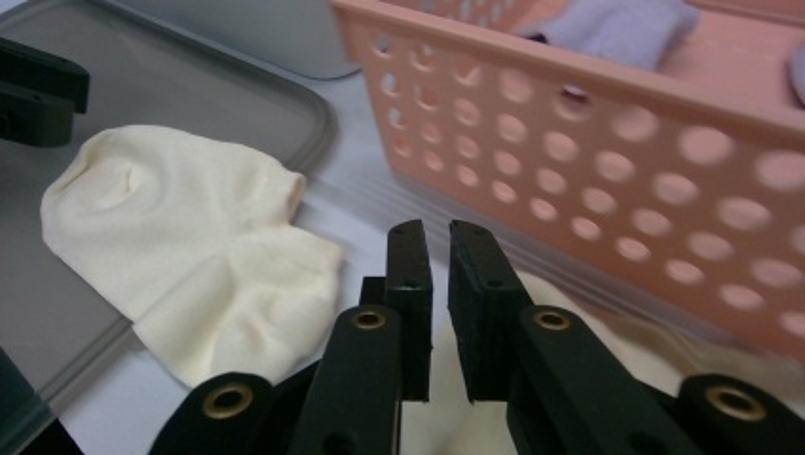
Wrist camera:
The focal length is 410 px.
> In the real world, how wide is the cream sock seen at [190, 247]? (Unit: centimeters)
8.0
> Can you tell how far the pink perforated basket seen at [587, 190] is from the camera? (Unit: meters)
0.120
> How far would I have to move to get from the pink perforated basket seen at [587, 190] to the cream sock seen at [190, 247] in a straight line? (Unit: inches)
5.5
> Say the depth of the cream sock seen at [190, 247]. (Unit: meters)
0.157
